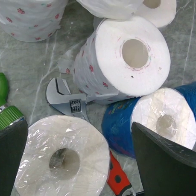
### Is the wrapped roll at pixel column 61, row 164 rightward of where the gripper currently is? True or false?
False

